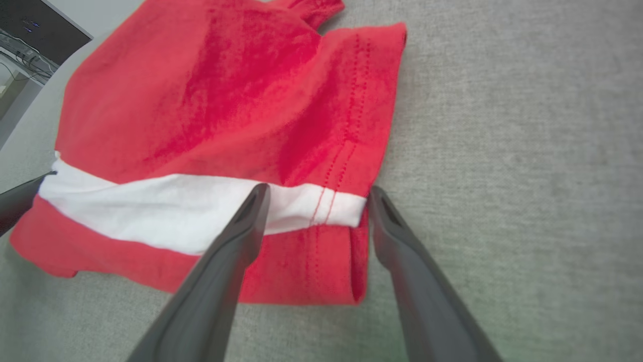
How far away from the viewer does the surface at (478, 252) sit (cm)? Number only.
8.5
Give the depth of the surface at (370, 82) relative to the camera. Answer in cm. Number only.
10.9
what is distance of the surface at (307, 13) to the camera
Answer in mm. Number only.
145
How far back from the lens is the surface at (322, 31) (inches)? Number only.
6.0
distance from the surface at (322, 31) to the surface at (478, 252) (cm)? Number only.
14.4
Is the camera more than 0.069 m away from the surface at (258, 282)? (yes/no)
yes
